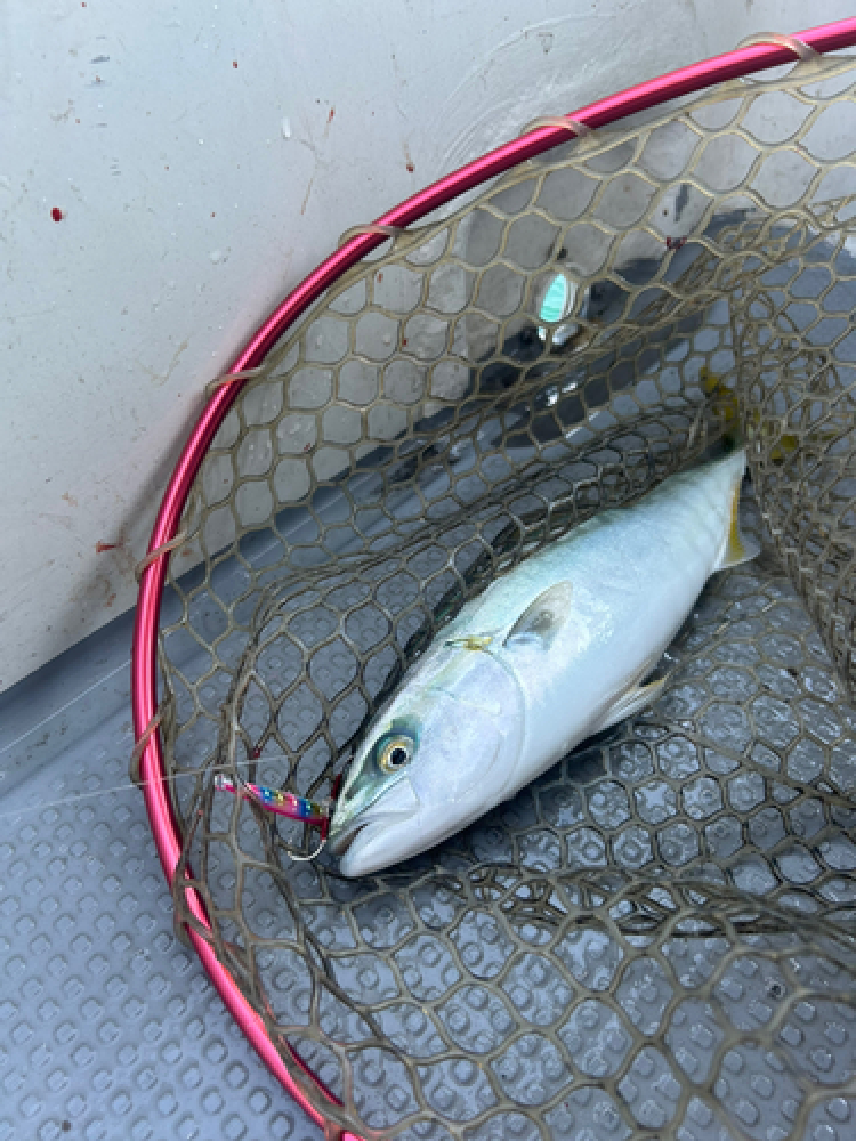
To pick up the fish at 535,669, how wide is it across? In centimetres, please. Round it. The true width of the fish at 535,669 is 10 centimeters.
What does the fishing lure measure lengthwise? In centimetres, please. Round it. A ruler laid along the fishing lure would read about 6 centimeters.
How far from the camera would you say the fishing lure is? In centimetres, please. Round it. The estimated depth of the fishing lure from the camera is 51 centimeters.
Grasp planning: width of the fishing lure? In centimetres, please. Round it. Side to side, the width of the fishing lure is about 1 centimeter.
